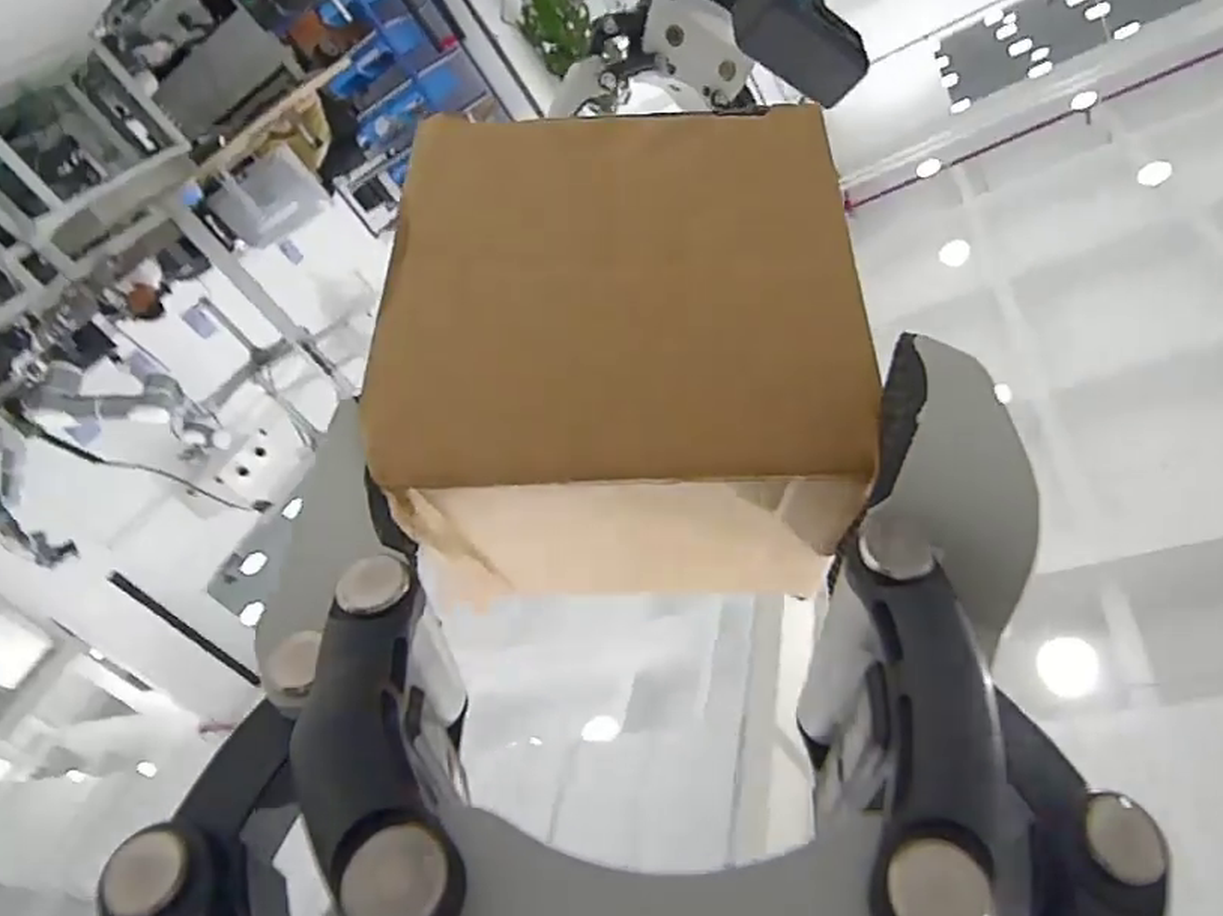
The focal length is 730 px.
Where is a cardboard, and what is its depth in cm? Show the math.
Pixel: (622, 382)
Opposite edges: (371, 353), (871, 351)
Size in pixels = √((871 - 371)² + (353 - 351)²) = 500 px
Physical size ≈ 7.2 cm
Depth = focal length · physical size / size in pixels = 730 · 7.2 / 500 = 10.5 cm
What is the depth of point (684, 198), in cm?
11.7
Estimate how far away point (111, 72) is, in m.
3.434
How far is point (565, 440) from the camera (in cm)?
10.0
